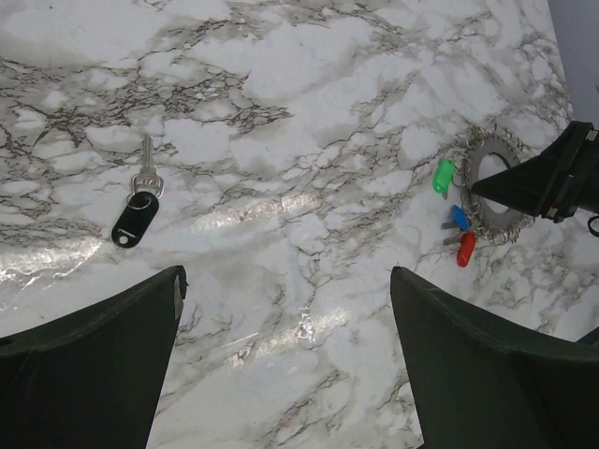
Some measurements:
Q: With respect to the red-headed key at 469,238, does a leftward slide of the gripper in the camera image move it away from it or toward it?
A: Away from it
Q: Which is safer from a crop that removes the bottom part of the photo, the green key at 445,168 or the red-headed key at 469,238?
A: The green key
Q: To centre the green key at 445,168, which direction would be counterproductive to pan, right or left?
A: Left
